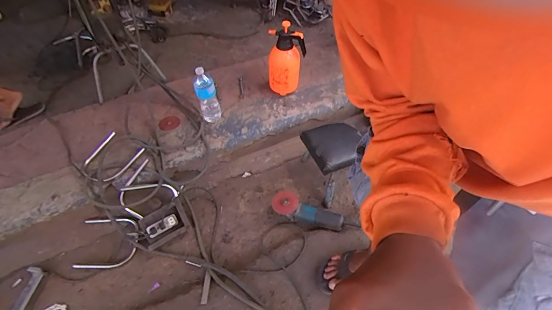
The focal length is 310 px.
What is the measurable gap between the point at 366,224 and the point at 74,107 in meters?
1.458

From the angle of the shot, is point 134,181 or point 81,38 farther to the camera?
point 81,38

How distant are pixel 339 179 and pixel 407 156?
97.6 cm

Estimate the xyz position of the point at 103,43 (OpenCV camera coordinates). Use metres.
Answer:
(-0.680, -0.440, 1.194)

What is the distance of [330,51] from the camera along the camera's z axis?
62.51 inches

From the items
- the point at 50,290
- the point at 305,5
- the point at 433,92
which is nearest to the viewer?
the point at 433,92

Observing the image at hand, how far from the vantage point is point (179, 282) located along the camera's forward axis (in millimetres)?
1037

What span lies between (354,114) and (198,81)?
73.3 centimetres

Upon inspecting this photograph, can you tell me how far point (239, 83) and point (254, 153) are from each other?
0.366m

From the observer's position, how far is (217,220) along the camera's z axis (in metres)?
1.180

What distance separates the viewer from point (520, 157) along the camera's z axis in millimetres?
241

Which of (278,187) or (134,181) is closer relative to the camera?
(134,181)

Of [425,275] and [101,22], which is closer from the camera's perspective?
[425,275]

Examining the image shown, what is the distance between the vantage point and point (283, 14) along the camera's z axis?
1.824m

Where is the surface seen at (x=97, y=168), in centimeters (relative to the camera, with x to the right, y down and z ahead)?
(-65.8, 5.1, 113.1)

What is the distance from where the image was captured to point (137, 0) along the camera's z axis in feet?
6.727

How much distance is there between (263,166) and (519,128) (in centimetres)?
111.8

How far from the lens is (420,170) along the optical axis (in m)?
0.292

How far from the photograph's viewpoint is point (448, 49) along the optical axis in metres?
0.205

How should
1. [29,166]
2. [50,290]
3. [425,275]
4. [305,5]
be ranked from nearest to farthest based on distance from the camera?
[425,275]
[50,290]
[29,166]
[305,5]

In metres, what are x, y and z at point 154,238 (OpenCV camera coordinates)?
(-0.420, 0.290, 1.070)

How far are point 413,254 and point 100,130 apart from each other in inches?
53.64

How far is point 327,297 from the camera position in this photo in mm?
939
